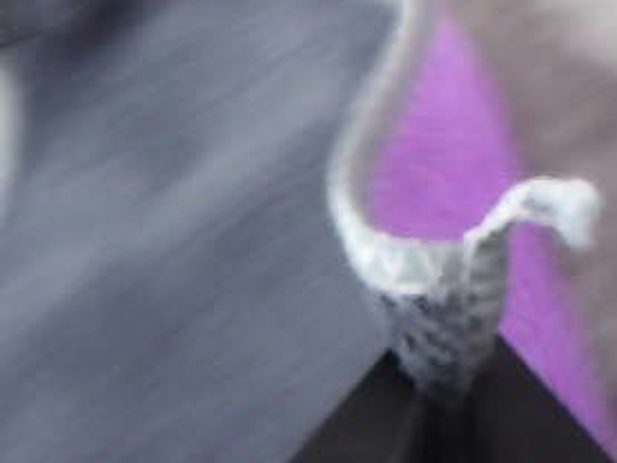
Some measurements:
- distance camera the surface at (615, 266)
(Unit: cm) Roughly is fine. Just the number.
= 14
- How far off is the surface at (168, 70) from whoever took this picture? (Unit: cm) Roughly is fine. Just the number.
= 25
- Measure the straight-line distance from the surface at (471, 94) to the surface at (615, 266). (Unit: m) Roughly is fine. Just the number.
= 0.04
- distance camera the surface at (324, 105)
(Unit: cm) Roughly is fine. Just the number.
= 20
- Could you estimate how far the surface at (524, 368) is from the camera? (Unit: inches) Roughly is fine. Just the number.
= 4
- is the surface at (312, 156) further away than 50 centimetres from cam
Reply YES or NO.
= NO
